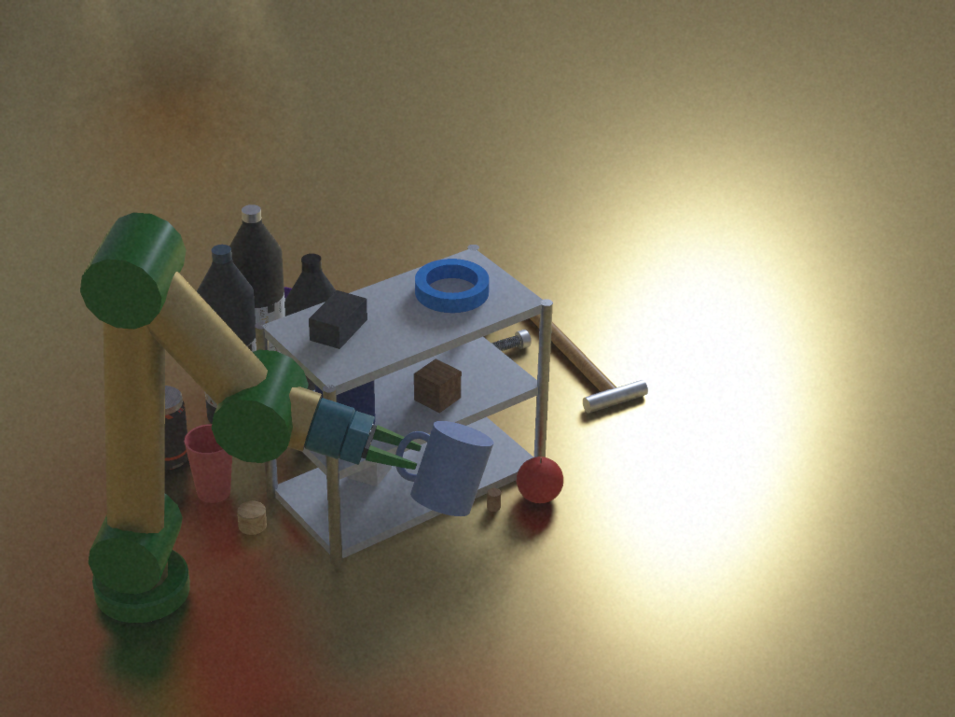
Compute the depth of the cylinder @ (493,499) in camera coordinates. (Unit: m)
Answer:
2.64
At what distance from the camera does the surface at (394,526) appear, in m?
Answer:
2.60
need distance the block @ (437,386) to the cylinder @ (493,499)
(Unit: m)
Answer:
0.21
